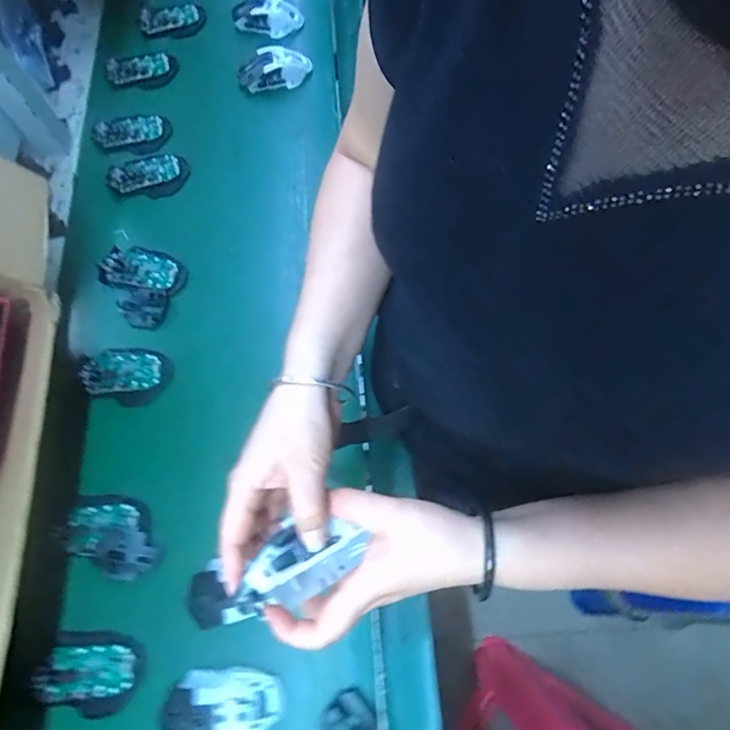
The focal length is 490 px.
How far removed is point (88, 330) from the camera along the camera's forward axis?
626 millimetres

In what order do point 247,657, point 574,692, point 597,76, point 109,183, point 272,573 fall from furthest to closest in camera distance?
point 574,692 > point 109,183 > point 247,657 > point 272,573 > point 597,76

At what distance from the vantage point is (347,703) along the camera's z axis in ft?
1.576

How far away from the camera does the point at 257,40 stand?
79.9cm

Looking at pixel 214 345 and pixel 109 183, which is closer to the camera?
pixel 214 345

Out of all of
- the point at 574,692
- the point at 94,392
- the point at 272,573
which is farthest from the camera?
the point at 574,692

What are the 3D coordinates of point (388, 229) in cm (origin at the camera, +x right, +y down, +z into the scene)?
(1.4, -8.1, 29.1)

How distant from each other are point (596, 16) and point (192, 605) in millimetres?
568

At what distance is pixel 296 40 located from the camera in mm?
804

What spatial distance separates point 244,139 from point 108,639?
679mm

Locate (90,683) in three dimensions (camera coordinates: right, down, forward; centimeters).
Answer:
(-27.7, 32.1, 49.4)

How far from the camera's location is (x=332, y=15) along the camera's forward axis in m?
0.818

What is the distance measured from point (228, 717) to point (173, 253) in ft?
1.819

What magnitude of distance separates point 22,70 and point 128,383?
523mm

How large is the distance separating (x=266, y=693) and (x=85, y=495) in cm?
29.1

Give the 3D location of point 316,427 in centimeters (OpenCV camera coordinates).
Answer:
(-3.1, 4.1, 31.6)

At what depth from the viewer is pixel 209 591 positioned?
1.648 feet

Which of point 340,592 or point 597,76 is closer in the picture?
point 597,76

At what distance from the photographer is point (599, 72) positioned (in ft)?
0.574

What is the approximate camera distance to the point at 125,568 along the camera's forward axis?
1.722ft

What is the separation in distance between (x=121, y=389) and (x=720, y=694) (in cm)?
142.5

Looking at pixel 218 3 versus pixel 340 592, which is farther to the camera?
pixel 218 3

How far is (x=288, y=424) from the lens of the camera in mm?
316
